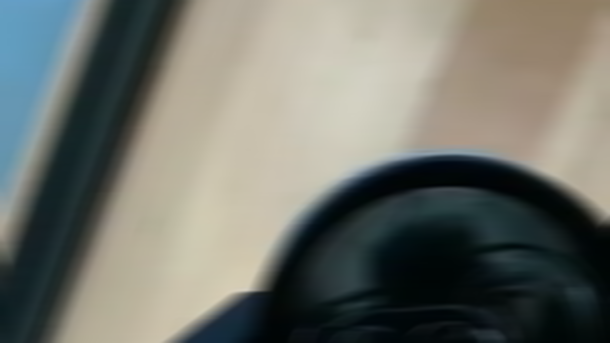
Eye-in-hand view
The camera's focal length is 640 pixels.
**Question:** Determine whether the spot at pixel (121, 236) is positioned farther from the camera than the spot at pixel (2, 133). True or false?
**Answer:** false

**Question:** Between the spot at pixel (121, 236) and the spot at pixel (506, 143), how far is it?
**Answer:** Around 6.1 inches.

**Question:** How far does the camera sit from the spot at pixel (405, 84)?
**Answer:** The depth is 9.5 inches.

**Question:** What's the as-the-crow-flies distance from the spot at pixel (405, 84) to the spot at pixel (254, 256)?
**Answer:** It's about 3.5 inches.

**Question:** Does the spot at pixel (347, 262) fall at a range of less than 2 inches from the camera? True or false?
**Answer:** false

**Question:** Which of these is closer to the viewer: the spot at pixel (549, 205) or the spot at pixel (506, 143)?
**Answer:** The spot at pixel (549, 205) is nearer the lens.

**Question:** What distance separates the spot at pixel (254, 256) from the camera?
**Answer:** It's 9.9 inches away.

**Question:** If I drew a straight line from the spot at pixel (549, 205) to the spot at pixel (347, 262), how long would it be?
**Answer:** That's roughly 1.2 inches.

